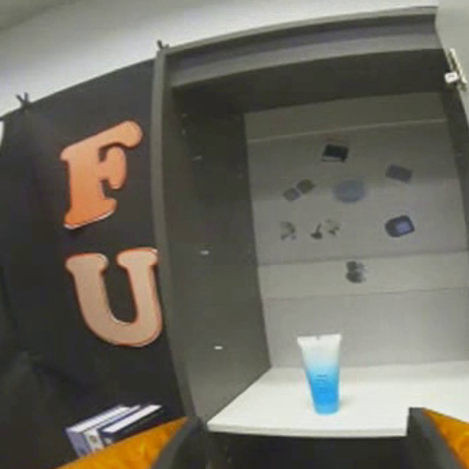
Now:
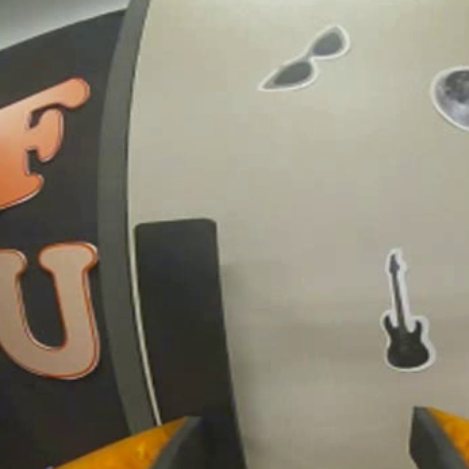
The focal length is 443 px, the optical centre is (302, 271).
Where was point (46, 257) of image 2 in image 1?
[122, 258]
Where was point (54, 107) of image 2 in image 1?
[116, 145]
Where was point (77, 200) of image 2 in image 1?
[140, 216]
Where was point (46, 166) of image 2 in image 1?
[117, 192]
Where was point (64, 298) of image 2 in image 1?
[136, 287]
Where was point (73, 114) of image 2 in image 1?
[132, 151]
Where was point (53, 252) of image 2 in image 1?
[127, 254]
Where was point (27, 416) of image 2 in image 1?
[103, 379]
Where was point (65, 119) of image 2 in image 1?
[126, 155]
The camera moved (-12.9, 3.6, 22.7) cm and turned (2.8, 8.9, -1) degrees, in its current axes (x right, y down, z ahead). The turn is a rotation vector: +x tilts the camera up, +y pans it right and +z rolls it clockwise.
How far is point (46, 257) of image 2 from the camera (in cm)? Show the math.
Match in image 1: (122, 258)
Lens distortion: too large to triangulate
Depth by eye ~ 74.1 cm
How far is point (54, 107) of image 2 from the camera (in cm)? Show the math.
Match in image 1: (116, 145)
Lens distortion: too large to triangulate
Depth by eye ~ 76.1 cm
